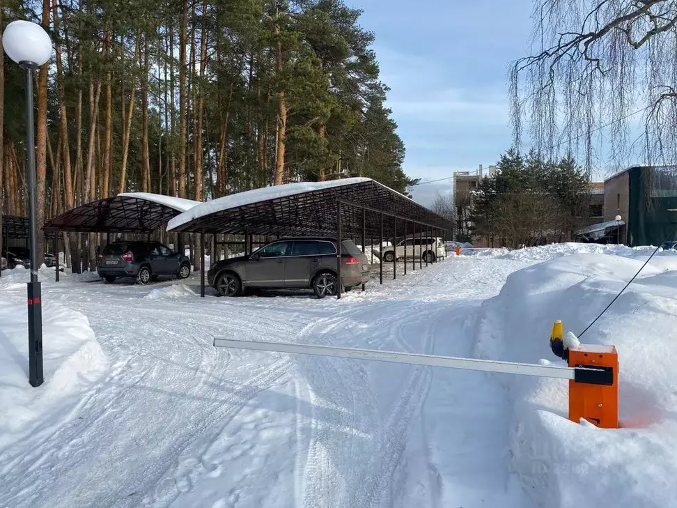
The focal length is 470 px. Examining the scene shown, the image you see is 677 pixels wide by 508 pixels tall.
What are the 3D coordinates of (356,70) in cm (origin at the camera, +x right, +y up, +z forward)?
(98, 1025, 2632)

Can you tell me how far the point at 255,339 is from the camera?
24.5 feet

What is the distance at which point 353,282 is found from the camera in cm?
1300

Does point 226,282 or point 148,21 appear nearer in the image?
point 226,282

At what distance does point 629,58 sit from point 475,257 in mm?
31821

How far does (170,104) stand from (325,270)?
49.1ft

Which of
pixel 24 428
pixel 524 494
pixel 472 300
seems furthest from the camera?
pixel 472 300

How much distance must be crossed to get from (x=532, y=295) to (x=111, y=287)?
44.1ft

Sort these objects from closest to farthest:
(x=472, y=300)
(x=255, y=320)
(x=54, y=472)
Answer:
(x=54, y=472) → (x=255, y=320) → (x=472, y=300)

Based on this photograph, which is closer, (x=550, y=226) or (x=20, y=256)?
(x=20, y=256)

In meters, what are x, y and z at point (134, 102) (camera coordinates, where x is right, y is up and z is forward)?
(-10.85, 8.05, 25.02)

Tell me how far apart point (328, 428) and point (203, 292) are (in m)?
9.91

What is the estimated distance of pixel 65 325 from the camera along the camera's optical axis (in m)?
6.71

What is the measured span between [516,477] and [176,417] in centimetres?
300

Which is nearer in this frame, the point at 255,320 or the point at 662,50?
the point at 662,50

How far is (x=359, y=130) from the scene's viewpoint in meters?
28.4

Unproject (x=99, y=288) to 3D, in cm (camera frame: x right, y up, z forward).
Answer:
(-770, -112, 1519)

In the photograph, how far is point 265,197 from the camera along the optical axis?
1164cm

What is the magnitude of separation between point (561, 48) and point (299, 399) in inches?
181

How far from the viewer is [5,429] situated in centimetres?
413

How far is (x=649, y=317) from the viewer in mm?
4208

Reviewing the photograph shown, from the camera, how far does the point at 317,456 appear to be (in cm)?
361

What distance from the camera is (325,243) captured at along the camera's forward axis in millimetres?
13011
